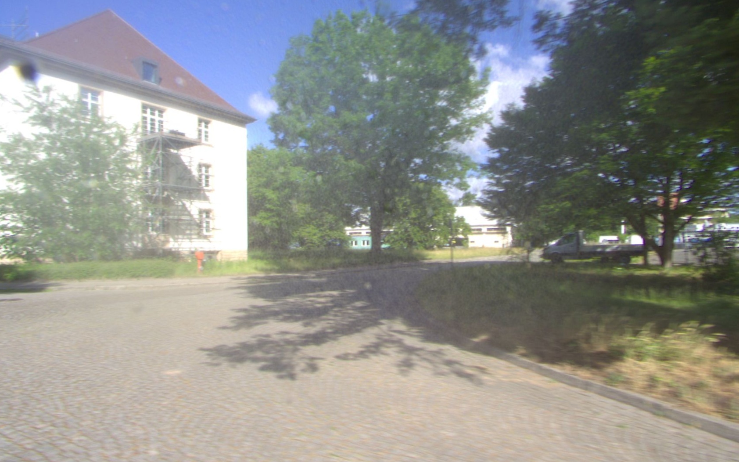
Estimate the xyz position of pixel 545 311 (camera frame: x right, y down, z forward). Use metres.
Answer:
(3.35, 1.47, 8.30)

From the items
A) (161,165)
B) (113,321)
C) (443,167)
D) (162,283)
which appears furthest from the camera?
(443,167)

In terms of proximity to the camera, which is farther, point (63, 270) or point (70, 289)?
point (63, 270)

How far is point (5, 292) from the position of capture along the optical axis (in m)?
14.2

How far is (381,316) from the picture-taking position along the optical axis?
9556 millimetres

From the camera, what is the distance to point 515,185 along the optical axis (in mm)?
20464

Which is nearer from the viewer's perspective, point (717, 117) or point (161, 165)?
point (717, 117)

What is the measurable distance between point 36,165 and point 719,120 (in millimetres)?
24780

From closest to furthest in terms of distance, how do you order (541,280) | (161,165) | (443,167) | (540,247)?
(541,280), (540,247), (161,165), (443,167)

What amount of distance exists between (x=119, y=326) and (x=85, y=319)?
1.32m

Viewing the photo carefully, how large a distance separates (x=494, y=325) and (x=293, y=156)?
2284 centimetres

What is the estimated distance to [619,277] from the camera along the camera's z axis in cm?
1371

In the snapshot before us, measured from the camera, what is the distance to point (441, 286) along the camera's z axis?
1326cm

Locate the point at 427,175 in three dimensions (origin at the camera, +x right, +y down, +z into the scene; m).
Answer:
(5.10, -4.70, 38.60)

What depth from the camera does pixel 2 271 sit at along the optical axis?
1813 centimetres

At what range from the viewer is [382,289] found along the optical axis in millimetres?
15239

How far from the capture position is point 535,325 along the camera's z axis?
6600 mm

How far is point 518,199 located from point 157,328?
15799 millimetres

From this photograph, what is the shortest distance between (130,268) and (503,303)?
16.3 meters

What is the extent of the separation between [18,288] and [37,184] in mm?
6749

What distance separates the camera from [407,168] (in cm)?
3350

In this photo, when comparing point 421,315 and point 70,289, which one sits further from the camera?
point 70,289

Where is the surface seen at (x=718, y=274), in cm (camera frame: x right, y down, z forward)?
(977, 118, 1243)
